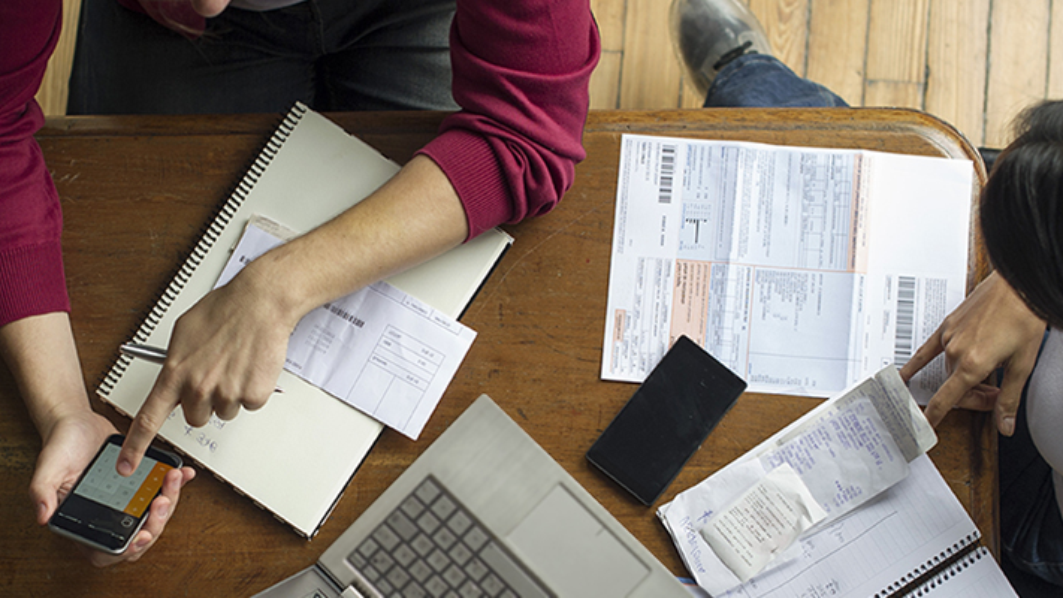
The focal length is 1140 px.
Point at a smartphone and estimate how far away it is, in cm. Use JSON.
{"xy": [666, 420], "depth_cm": 93.6}
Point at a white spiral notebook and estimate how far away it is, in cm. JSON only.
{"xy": [302, 416], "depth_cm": 95.5}
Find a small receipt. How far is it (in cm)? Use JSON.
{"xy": [370, 343], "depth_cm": 96.4}
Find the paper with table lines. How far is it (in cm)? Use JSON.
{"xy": [784, 257], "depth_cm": 96.5}
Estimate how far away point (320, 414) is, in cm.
95.4
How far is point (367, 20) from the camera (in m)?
1.168
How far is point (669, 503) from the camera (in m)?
0.928
